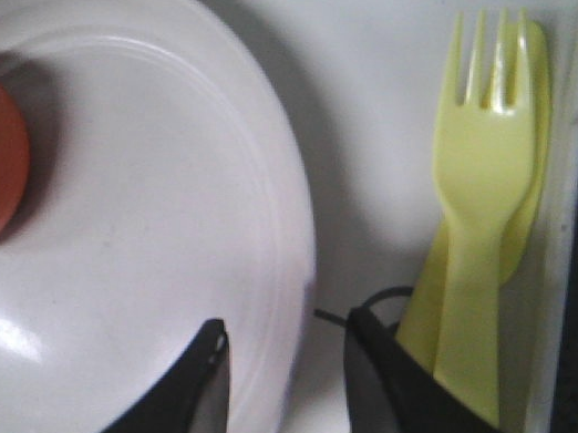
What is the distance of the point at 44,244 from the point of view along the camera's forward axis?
7.80 inches

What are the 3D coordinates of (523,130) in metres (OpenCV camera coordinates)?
(0.059, -0.022, 0.138)

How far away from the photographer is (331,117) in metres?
0.166

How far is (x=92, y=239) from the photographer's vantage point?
0.191m

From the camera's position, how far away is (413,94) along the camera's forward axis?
6.22 inches

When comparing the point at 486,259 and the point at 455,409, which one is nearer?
the point at 455,409

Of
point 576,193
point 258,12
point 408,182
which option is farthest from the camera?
point 258,12

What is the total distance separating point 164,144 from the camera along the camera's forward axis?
185 mm

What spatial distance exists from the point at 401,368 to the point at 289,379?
0.080 meters

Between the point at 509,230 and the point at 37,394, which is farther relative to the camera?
the point at 37,394

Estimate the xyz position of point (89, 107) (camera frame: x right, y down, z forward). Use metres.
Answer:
(-0.072, -0.039, 0.197)

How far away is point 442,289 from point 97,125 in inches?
5.14

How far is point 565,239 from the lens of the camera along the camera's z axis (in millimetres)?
132

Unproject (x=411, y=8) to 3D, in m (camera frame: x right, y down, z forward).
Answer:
(0.036, -0.061, 0.160)

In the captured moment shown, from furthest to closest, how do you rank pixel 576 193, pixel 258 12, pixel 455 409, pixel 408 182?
pixel 258 12 → pixel 408 182 → pixel 576 193 → pixel 455 409

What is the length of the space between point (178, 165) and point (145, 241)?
0.028 metres

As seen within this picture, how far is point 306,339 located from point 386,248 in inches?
1.42

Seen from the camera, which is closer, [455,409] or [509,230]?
[455,409]

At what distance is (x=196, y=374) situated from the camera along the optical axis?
0.289 feet

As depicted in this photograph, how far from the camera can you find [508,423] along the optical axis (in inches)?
5.35

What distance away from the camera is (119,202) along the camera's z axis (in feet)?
0.620

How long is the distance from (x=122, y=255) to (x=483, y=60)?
0.128 metres

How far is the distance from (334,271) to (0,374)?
0.427ft
